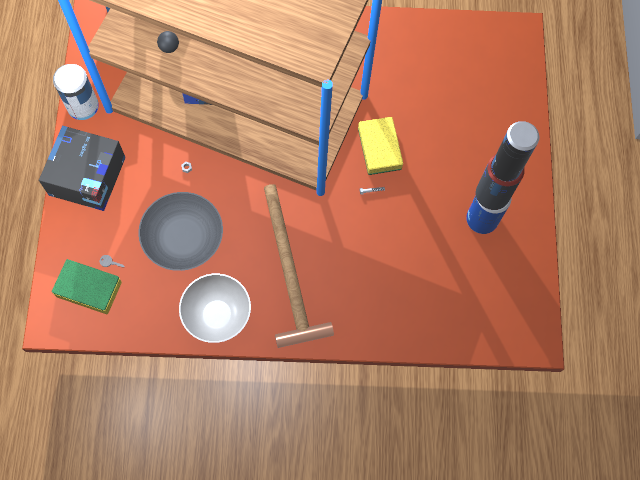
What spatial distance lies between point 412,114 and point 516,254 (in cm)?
36.9

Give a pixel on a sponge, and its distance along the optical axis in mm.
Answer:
(380, 145), 1826 mm

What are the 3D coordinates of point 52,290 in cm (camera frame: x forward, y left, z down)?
(170.1, 51.0, 9.6)

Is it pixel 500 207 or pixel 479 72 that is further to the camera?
pixel 479 72

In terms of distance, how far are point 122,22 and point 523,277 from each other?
919 millimetres

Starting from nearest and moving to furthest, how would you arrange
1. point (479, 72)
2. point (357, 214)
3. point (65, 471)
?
point (357, 214) < point (479, 72) < point (65, 471)

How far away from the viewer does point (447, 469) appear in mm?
2304

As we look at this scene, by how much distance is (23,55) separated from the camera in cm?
268.8

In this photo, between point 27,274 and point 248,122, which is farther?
point 27,274

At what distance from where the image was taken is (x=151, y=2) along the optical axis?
1.451m

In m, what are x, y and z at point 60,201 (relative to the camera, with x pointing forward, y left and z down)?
(1.800, 0.524, -0.078)

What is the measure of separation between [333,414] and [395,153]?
83.3cm

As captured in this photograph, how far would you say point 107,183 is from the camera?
176.7 cm

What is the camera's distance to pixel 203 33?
143.4cm

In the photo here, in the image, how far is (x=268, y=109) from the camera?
1626mm

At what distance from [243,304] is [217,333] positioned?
0.074 m

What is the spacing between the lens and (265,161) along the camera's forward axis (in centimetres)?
182.2

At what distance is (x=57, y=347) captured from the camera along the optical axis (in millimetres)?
1699

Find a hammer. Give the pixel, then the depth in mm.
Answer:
(291, 280), 1728 mm
